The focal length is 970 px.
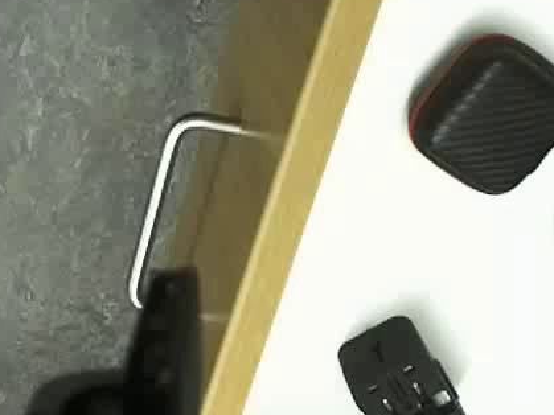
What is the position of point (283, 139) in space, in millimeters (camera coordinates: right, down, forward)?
(2, -26, 369)

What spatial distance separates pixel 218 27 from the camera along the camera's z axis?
121.5 centimetres

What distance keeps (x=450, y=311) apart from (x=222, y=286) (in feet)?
0.62

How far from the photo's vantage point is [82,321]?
4.587 feet

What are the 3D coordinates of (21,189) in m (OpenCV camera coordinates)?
(-0.338, -0.024, 1.277)

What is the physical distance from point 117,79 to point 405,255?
2.503 ft

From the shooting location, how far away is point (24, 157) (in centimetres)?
125.7

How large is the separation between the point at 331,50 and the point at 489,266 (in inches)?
9.52

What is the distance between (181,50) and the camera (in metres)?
1.22

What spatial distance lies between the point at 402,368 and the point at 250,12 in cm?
21.9

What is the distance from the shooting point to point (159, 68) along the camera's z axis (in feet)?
4.03

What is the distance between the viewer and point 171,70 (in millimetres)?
1232

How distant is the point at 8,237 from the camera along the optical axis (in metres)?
1.31

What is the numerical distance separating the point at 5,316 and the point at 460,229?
97.6cm

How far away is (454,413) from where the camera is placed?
55.2 cm

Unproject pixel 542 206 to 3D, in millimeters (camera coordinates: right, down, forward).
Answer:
(145, -1, 533)

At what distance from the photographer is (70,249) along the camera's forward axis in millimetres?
1336
